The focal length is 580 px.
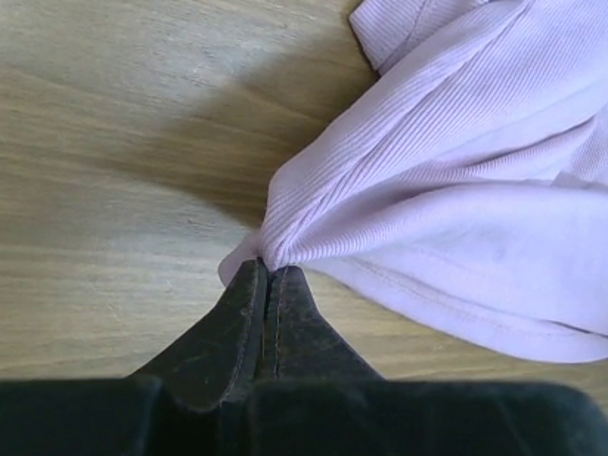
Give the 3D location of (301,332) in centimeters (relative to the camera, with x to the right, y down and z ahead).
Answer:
(0.0, 1.7, 9.5)

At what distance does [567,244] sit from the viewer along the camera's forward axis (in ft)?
1.089

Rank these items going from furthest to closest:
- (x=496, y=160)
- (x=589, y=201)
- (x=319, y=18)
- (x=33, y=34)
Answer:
(x=589, y=201), (x=496, y=160), (x=319, y=18), (x=33, y=34)

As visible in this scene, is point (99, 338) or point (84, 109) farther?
point (99, 338)

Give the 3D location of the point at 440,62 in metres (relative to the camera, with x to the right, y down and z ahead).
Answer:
(0.054, -0.065, 0.226)

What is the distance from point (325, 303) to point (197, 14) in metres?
0.138

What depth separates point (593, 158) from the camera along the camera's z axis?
0.336 metres

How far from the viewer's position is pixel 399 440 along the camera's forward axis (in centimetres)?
3.2

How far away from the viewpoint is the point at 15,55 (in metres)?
0.181

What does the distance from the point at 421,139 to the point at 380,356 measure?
0.402ft

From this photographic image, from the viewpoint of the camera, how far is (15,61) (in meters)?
0.181

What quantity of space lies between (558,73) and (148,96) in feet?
0.591

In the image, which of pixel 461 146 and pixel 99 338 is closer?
pixel 99 338

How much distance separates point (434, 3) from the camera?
0.244m

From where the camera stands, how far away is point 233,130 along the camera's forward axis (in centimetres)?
22.6

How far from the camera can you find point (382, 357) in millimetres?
298

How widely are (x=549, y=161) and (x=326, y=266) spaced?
12.9cm

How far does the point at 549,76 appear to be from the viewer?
0.840ft

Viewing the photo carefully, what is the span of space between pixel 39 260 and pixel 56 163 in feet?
0.114

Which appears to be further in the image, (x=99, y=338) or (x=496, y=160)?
(x=496, y=160)

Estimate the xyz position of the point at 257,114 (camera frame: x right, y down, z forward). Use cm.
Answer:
(-1.9, -4.5, 23.0)

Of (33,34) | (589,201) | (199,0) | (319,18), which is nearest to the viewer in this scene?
(33,34)

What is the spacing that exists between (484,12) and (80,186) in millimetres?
176
